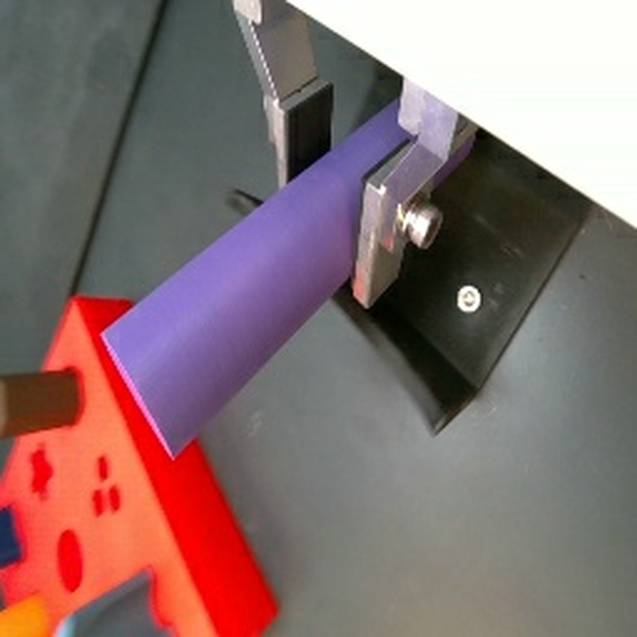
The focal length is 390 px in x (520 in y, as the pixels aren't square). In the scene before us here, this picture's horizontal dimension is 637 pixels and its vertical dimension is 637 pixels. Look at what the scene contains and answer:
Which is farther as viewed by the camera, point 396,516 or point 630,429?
point 396,516

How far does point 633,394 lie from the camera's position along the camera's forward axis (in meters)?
0.163

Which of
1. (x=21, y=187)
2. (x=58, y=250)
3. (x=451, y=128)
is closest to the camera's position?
(x=451, y=128)

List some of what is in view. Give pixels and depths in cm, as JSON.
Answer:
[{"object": "purple round peg", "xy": [245, 304], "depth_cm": 11.8}]

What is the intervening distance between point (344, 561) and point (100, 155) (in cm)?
32.5

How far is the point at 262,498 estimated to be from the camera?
0.869 feet

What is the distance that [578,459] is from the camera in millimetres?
172

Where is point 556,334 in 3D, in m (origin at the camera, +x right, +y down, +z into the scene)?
(0.113, 0.005, 0.178)

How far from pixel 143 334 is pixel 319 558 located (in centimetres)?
18.0

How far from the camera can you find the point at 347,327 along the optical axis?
0.234 metres

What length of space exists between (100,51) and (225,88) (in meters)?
0.122

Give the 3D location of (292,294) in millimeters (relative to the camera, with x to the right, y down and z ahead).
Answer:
(-6, -7, 128)

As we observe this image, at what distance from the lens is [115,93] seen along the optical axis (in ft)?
1.092

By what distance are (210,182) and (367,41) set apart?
0.232 metres

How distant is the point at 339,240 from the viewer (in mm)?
138

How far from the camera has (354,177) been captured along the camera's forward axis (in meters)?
0.143

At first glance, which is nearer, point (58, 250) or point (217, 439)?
point (217, 439)

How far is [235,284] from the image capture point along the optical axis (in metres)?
0.118
